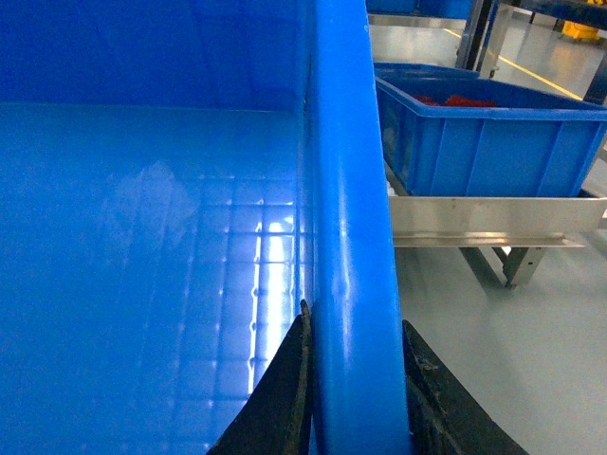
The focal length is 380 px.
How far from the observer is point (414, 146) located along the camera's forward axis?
2.202 feet

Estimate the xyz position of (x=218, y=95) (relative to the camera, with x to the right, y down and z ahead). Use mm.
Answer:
(-65, -100, 269)

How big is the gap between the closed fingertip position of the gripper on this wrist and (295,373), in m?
0.028

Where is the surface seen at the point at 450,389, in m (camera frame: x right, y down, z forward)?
(0.027, 0.029, 0.072)

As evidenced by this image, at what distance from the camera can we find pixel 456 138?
650 millimetres

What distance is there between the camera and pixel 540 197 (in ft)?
2.371

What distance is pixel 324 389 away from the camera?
2.72 inches

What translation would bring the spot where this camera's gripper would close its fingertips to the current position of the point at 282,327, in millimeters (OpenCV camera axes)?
(-27, 36, 143)

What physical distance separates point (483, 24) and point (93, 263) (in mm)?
1252

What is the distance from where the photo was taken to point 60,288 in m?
0.233

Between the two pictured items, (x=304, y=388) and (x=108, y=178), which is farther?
(x=108, y=178)

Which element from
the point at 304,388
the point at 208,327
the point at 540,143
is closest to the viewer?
the point at 304,388

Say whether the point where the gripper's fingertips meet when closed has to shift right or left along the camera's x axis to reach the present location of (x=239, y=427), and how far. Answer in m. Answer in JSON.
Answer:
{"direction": "left", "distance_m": 0.021}

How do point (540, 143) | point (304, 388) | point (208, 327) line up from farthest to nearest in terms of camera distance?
point (540, 143) → point (208, 327) → point (304, 388)

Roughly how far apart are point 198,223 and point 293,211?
74 mm

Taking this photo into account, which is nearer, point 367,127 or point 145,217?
point 367,127

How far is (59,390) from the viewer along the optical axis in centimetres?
21.6

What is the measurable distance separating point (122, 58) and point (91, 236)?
0.416ft

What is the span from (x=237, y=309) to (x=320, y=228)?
0.490 ft

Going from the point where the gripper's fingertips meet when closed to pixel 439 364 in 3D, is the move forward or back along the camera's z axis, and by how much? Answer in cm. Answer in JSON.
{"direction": "back", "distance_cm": 2.3}

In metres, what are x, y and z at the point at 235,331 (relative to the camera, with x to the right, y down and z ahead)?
(-0.044, 0.056, 0.223)

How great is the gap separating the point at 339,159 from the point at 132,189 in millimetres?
199

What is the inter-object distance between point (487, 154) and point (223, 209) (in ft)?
1.875

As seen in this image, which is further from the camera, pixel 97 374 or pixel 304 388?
pixel 97 374

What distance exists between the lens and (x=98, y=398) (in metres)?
0.215

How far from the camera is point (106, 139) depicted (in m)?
0.274

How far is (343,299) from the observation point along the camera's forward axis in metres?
0.079
